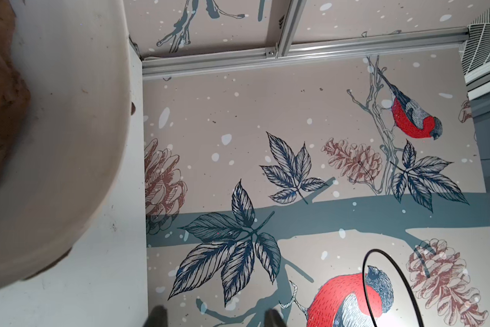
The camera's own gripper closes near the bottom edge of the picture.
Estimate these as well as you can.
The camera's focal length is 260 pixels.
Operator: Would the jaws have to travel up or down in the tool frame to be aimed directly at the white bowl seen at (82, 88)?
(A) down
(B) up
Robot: (B) up
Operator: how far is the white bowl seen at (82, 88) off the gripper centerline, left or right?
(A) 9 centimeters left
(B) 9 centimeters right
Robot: (A) 9 centimeters left
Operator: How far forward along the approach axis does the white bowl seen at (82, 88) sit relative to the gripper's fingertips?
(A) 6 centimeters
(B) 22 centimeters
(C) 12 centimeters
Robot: (C) 12 centimeters
